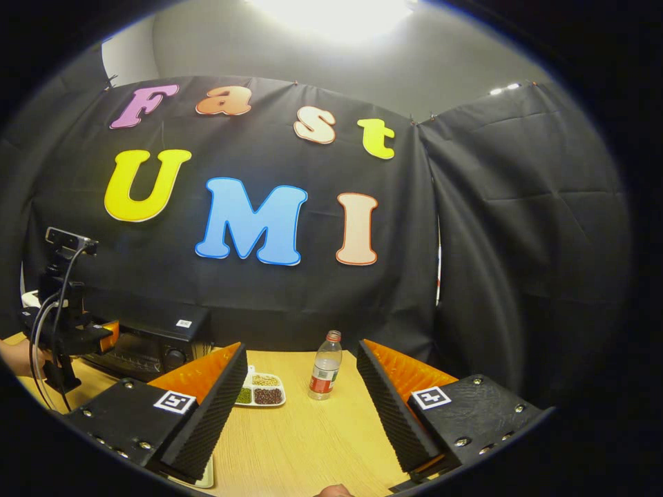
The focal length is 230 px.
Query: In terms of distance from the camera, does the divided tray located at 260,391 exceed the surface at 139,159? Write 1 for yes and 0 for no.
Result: 0
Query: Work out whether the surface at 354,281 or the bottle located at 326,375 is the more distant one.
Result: surface at 354,281
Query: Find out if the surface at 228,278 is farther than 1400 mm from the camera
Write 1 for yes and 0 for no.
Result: 0
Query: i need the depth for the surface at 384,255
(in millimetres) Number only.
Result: 849
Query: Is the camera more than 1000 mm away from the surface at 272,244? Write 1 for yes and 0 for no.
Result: 0
